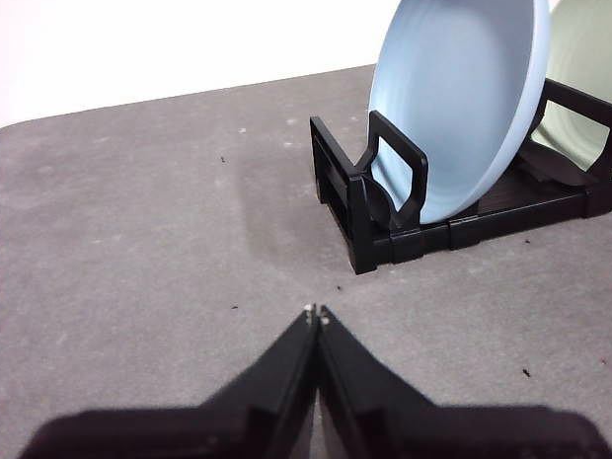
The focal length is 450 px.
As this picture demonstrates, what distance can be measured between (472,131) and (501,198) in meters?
0.092

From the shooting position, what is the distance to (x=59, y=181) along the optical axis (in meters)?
0.498

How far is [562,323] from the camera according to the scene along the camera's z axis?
0.262 meters

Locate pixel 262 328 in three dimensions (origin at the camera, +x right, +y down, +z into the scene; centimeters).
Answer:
(-2.8, 6.3, 28.6)

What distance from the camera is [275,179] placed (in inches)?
17.83

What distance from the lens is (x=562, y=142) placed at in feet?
1.311

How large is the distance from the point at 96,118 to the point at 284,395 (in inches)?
26.82

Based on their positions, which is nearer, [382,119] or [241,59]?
[382,119]

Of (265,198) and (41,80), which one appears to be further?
(41,80)

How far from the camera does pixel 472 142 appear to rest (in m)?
0.302

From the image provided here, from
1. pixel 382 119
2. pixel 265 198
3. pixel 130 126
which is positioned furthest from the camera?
pixel 130 126

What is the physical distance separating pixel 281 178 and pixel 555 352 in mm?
288

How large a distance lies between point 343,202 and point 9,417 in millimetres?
244

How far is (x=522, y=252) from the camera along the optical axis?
0.319m

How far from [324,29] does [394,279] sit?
21.24 inches

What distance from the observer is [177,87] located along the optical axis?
0.719 meters

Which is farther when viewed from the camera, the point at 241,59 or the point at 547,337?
the point at 241,59

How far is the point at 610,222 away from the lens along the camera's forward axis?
335 mm

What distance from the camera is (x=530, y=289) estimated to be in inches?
11.32

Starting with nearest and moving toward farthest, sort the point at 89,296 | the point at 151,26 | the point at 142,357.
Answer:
the point at 142,357 < the point at 89,296 < the point at 151,26

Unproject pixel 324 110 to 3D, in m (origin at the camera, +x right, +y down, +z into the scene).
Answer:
(0.024, -0.159, 0.597)

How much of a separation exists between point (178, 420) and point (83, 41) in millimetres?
742

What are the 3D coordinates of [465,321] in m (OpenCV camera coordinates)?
(0.098, 0.056, 0.273)
